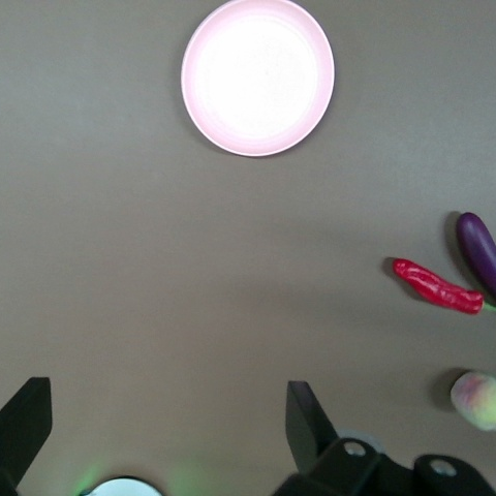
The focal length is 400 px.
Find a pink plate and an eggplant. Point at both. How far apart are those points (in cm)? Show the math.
Pink plate: at (258, 59), depth ≈ 53.0 cm
Eggplant: at (486, 262), depth ≈ 54.1 cm
Difference across the image ≈ 41.4 cm
Depth difference = 54.1 - 53.0 = 1.1 cm
Straight-line distance = sqrt(difference across the image^2 + depth difference^2) = sqrt(41.4^2 + 1.1^2) = 41.4 cm
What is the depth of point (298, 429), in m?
0.13
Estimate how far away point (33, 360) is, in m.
0.65
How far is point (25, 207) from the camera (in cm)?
60.0
